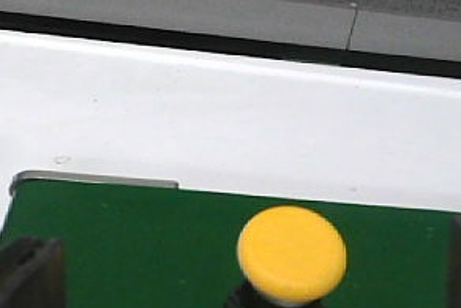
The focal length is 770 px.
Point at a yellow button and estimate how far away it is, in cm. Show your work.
Position in the image: (292, 253)
Opposite edges: (254, 216), (328, 291)
Size in the image = sqrt((328 - 254)^2 + (291 - 216)^2) = 105 px
Physical size: about 3.7 cm
Distance = focal length * physical size / size in the image = 770 * 3.7 / 105 = 27.1 cm
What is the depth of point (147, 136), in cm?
49.4
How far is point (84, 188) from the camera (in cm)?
37.1
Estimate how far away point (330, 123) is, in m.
0.519
